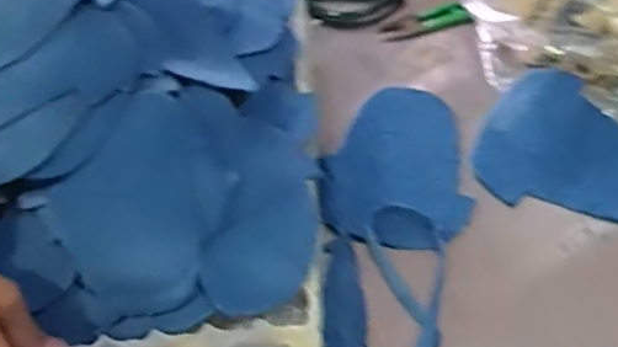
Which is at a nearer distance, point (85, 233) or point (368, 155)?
point (85, 233)

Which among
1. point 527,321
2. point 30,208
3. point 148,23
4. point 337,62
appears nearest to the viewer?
point 30,208

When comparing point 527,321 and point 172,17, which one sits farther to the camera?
point 527,321

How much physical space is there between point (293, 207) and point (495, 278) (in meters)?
0.470

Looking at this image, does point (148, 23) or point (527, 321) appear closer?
point (148, 23)

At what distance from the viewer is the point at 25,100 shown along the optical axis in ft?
1.573

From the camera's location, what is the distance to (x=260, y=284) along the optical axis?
1.621 ft

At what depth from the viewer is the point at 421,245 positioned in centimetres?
54.2

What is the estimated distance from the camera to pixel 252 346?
473 millimetres

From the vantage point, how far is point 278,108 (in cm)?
58.8

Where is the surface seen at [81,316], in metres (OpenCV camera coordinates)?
(-0.154, 0.097, 0.491)

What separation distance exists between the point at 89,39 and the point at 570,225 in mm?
653

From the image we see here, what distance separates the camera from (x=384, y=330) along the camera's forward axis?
1.657 ft

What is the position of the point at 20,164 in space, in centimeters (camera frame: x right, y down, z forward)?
(-18.4, -0.6, 46.1)

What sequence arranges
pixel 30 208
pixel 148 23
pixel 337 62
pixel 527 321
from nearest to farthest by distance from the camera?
1. pixel 30 208
2. pixel 148 23
3. pixel 337 62
4. pixel 527 321

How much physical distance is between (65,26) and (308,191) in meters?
0.209

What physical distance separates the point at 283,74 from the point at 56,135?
21.2 cm

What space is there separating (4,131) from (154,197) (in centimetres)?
10.5

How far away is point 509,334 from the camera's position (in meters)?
0.917

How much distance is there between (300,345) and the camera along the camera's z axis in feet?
1.540

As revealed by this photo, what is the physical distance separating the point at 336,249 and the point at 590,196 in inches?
7.84

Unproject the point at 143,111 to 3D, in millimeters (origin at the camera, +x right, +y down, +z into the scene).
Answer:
(-115, -43, 501)

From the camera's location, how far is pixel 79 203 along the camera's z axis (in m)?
0.484
